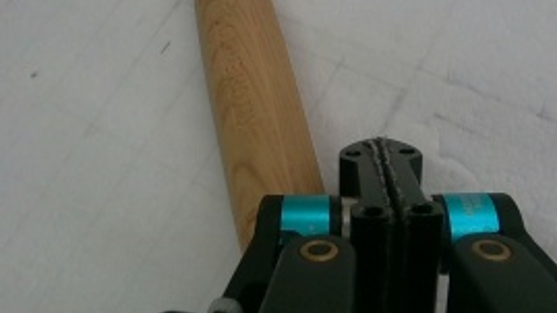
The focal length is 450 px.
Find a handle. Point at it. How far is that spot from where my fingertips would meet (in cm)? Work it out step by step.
Where the fingertips would meet: at (364, 187), depth ≈ 11.2 cm
Handle: at (270, 160), depth ≈ 9.4 cm
Forward = object depth − fingertip depth = 9.4 − 11.2 = -1.8 cm
Right of the fingertips ≈ -2.1 cm
Down from the fingertips ≈ -0.7 cm
Total distance = √(forward² + right² + down²) = √((-1.8)² + (-2.1)² + (-0.7)²) = 2.9 cm
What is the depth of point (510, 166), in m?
0.112
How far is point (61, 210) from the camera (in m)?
0.124
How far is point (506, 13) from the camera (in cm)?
12.5
